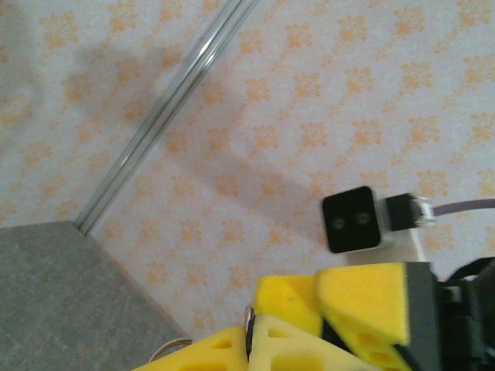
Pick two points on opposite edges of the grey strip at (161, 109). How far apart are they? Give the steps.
Real span ≈ 4.1 cm
Edges: (155, 105), (172, 117)
Span in pixels = √((172 − 155)² + (117 − 105)²) = 21 px
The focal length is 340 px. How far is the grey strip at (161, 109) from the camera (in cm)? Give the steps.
Depth = focal length × real span / span in pixels = 340 × 4.1 / 21 = 66.4 cm
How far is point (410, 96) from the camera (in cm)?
59.1
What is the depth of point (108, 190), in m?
0.737
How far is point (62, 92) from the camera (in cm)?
49.7
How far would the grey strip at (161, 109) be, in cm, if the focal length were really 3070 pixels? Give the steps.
Depth = focal length × real span / span in pixels = 3070 × 4.1 / 21 = 599.4 cm
